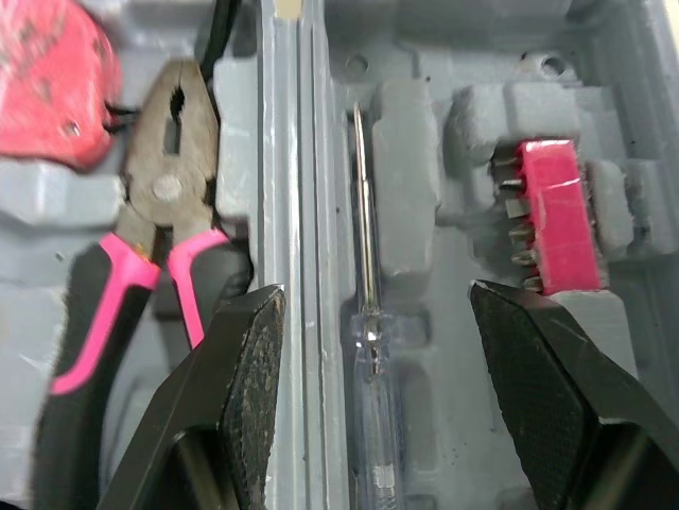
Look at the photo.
Find the distance between the spot at pixel (412,82) and the camera.
a. 12.8 centimetres b. 6.8 centimetres c. 24.0 centimetres
a. 12.8 centimetres

Looking at this photo, what's the depth of the spot at pixel (580,90)?
a. 13.9 centimetres b. 6.8 centimetres
a. 13.9 centimetres

From the spot at pixel (422,375), how far is the spot at pixel (254,241)?
a. 3.8 centimetres b. 2.3 centimetres c. 6.2 centimetres d. 1.4 centimetres
c. 6.2 centimetres

Guess how far the spot at pixel (405,97) is from the lens.
a. 23.1 centimetres b. 12.6 centimetres c. 42.4 centimetres
b. 12.6 centimetres

